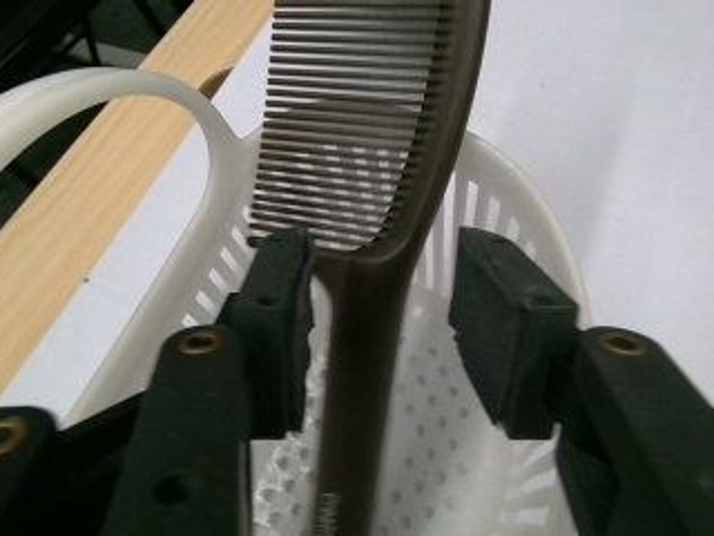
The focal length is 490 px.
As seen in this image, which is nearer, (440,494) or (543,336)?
(543,336)

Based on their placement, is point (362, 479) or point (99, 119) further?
point (99, 119)

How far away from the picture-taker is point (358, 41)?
9.8cm

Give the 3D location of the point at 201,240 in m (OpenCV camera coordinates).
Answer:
(-0.039, -0.007, 0.121)

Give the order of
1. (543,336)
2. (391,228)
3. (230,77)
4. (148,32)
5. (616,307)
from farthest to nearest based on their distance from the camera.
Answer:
1. (148,32)
2. (230,77)
3. (616,307)
4. (391,228)
5. (543,336)

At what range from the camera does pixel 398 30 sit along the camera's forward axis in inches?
3.81

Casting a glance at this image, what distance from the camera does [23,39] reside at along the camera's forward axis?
83.2cm

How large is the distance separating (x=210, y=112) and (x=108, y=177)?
0.706 feet

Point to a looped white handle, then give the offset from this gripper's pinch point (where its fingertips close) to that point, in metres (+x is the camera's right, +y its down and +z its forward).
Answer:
[14, 123], offset (-0.060, -0.024, -0.039)

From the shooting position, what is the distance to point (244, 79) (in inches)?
10.95

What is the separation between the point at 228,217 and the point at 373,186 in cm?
4.1

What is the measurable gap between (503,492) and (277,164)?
0.429 ft

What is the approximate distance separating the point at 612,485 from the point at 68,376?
21.7cm

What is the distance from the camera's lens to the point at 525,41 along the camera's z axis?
258 millimetres

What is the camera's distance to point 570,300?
0.254ft

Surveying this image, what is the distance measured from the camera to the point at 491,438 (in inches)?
6.56

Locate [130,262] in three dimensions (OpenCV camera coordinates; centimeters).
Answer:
(-11.0, -0.3, 23.2)

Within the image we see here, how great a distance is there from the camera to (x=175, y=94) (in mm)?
98
